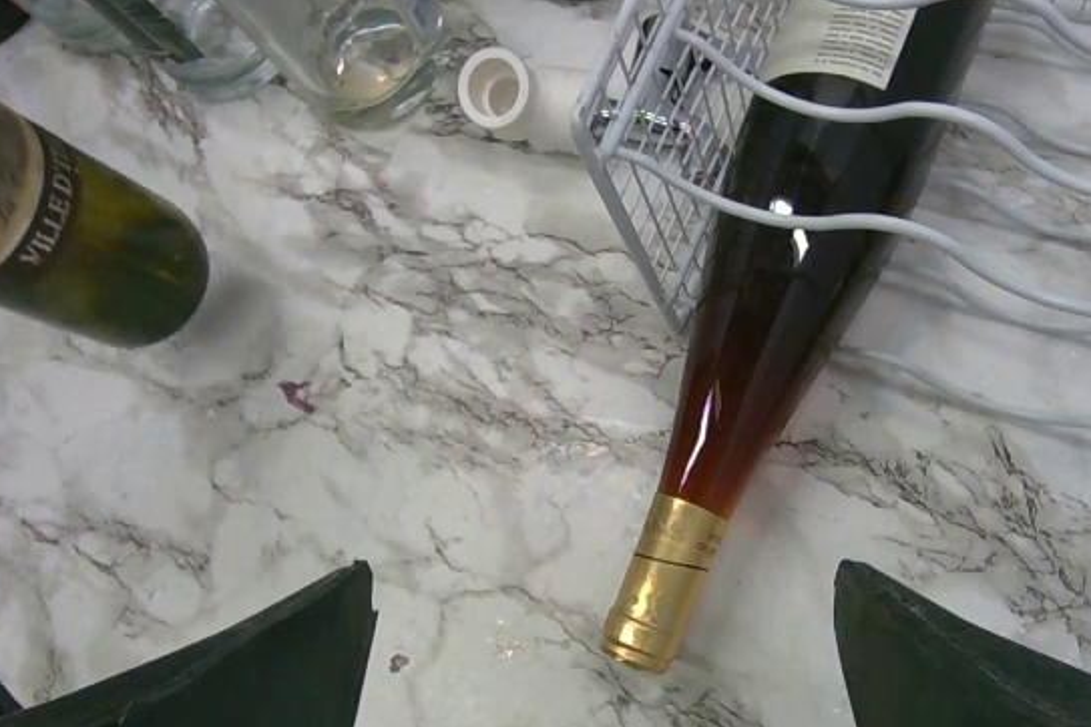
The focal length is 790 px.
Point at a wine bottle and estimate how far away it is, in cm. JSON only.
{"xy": [87, 254], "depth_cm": 31.0}
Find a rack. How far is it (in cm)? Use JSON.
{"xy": [645, 163], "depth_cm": 23.6}
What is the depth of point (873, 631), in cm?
12.6
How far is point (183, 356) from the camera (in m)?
0.419
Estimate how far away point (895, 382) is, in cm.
32.8
